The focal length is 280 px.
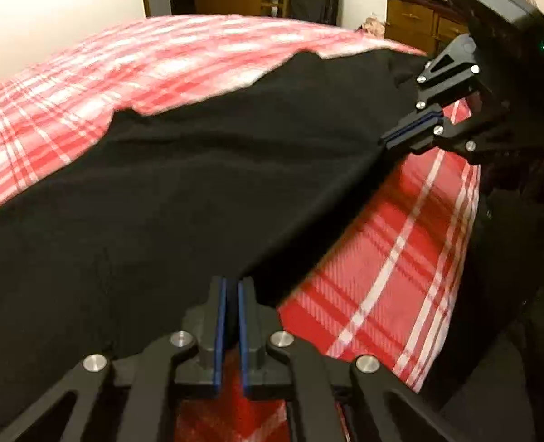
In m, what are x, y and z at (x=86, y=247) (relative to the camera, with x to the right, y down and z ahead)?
(-0.104, 0.016, 0.132)

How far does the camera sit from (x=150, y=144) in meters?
0.197

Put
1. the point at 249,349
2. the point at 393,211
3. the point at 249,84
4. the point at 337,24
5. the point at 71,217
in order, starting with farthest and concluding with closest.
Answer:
1. the point at 337,24
2. the point at 249,84
3. the point at 393,211
4. the point at 71,217
5. the point at 249,349

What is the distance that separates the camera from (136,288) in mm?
123

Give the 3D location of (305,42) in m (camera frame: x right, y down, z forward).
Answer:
(0.083, -0.365, 0.490)

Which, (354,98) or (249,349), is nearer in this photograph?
(249,349)

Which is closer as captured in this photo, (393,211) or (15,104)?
(393,211)

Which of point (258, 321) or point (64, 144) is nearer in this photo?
point (258, 321)

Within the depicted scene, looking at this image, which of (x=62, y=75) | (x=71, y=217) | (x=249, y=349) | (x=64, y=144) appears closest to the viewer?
(x=249, y=349)

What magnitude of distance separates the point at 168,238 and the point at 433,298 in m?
0.166

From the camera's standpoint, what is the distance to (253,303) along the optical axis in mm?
94

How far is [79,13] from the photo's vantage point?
47.83 inches

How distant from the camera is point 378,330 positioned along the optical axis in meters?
0.135

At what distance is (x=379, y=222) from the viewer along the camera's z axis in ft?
0.596

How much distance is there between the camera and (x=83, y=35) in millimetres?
1348

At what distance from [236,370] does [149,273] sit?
2.53 inches

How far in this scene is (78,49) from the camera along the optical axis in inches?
26.97

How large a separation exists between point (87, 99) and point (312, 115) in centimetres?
31.9

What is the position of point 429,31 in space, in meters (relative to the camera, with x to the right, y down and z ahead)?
(0.906, -0.999, 1.070)

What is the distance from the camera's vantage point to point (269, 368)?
0.071 meters

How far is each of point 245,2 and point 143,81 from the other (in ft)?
7.563

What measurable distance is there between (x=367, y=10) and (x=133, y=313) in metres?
2.266

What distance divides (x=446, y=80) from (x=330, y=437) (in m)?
0.219
